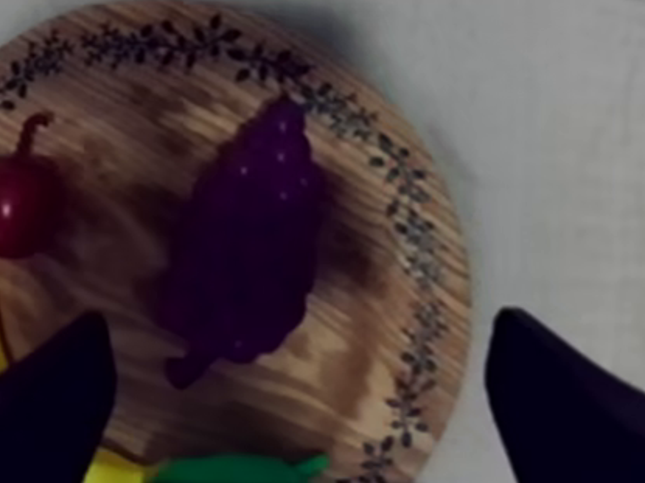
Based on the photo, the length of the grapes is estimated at 127mm.
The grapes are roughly 62mm across.
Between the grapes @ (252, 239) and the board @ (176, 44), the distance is 100mm.
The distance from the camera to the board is 266mm.
